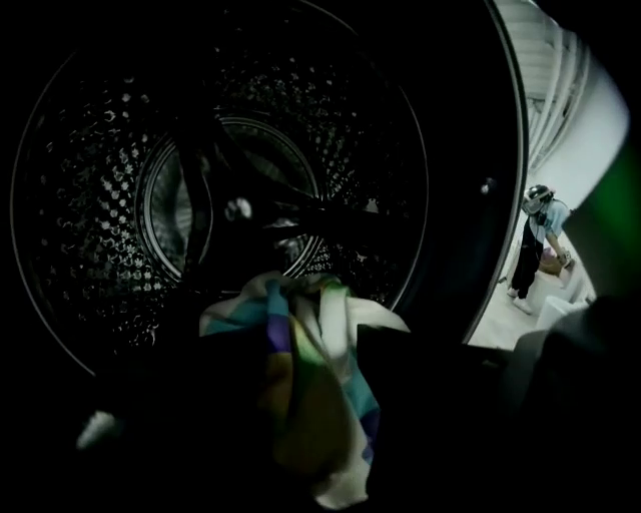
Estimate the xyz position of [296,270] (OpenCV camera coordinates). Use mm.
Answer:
(-66, 50, 497)

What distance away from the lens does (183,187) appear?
0.27 metres

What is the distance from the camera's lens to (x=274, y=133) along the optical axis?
349 mm

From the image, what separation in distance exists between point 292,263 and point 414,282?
0.38m

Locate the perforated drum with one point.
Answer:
[121, 201]

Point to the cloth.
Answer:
(321, 342)

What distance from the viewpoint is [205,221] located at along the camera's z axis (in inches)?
12.49

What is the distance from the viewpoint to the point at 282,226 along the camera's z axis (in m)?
0.44

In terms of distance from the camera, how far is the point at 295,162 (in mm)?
406

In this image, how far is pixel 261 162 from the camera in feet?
1.15

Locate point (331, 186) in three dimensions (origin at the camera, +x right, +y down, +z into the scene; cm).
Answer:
(4.1, -19.6, 41.0)

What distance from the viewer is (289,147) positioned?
386 millimetres

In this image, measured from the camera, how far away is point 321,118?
0.843 feet

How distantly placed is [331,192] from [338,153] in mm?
125
